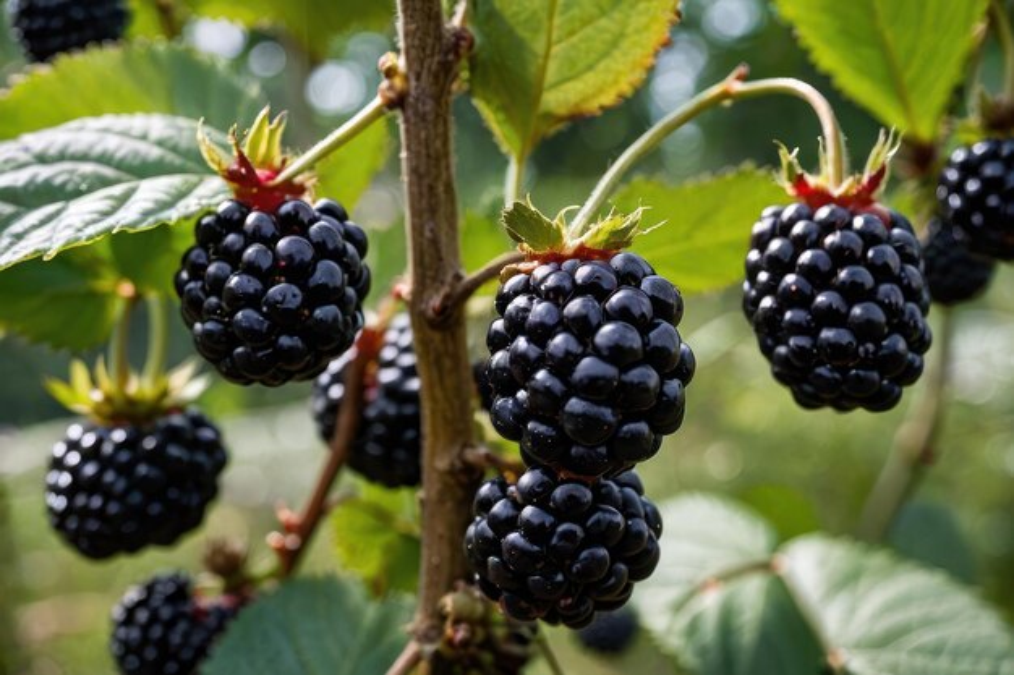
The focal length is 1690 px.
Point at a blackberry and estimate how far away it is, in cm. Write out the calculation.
Location: (588, 363)
Edges: (575, 475), (600, 261)
Size in the image = sqrt((600 - 575)^2 + (475 - 261)^2) = 215 px
Actual size: about 2.2 cm
Distance = focal length * actual size / size in the image = 1690 * 2.2 / 215 = 17.3 cm
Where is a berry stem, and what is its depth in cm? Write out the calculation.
Location: (707, 104)
Edges: (570, 224), (823, 97)
Size in the image = sqrt((823 - 570)^2 + (224 - 97)^2) = 283 px
Actual size: about 3.3 cm
Distance = focal length * actual size / size in the image = 1690 * 3.3 / 283 = 19.7 cm
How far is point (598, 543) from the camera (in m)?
0.174
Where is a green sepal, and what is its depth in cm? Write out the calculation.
Location: (128, 394)
Edges: (51, 394), (206, 387)
Size in the image = sqrt((206 - 51)^2 + (394 - 387)^2) = 155 px
Actual size: about 2.2 cm
Distance = focal length * actual size / size in the image = 1690 * 2.2 / 155 = 24.0 cm
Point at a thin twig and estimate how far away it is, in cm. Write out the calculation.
Location: (331, 465)
Edges: (285, 575), (376, 332)
Size in the image = sqrt((376 - 285)^2 + (575 - 332)^2) = 259 px
Actual size: about 3.5 cm
Distance = focal length * actual size / size in the image = 1690 * 3.5 / 259 = 22.8 cm
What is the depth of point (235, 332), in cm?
18.5
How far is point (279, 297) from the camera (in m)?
0.184
